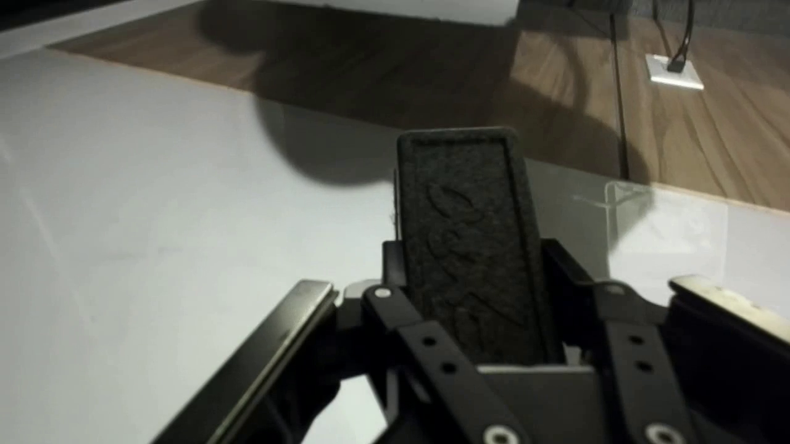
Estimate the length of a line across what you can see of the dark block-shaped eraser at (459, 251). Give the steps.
Actual size ≈ 4.9 cm
Edges: (404, 263), (538, 236)
Size in the image = √((538 - 404)² + (263 - 236)²) = 137 px
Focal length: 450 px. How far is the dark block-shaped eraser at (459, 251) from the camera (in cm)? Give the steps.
Depth = focal length × actual size / size in the image = 450 × 4.9 / 137 = 16.1 cm
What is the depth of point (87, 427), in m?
0.274
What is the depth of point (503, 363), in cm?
14.0
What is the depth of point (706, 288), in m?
0.123
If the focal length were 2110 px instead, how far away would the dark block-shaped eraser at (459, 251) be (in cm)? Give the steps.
Depth = focal length × actual size / size in the image = 2110 × 4.9 / 137 = 75.5 cm
